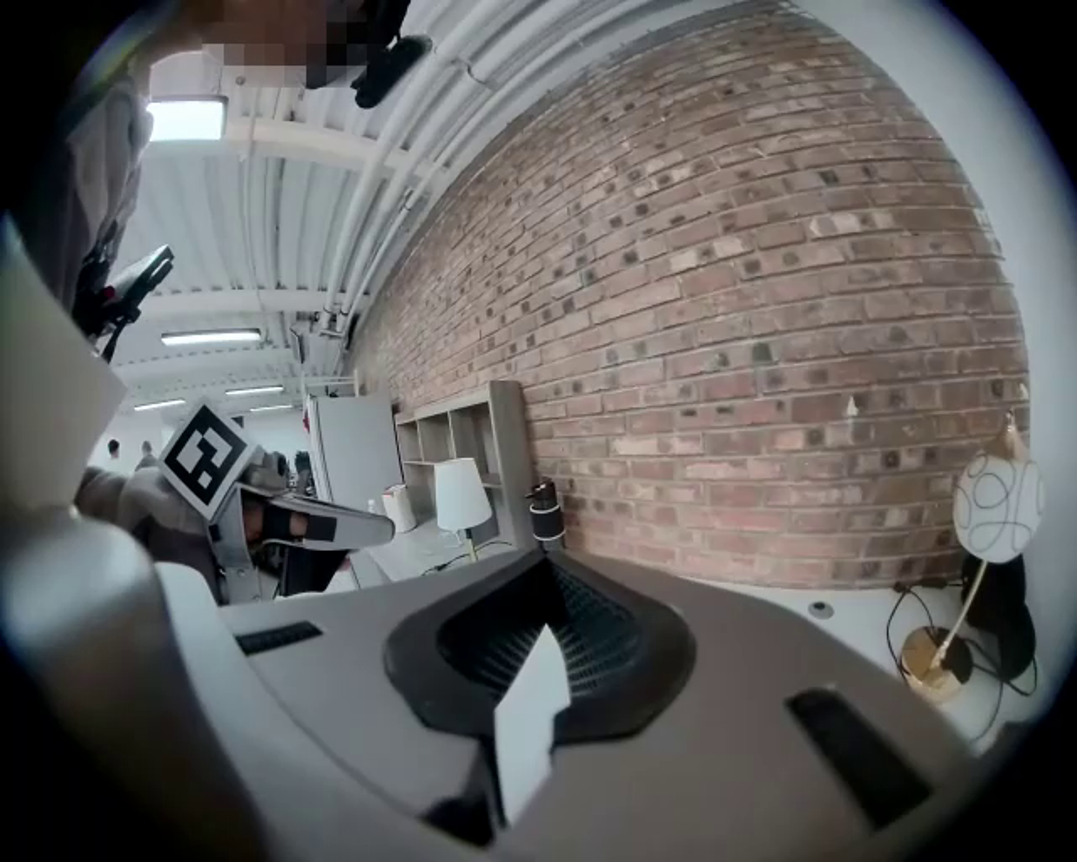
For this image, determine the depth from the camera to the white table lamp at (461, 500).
About 0.650 m
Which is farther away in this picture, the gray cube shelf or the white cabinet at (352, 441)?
The white cabinet
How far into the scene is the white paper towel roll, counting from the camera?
About 1.093 m
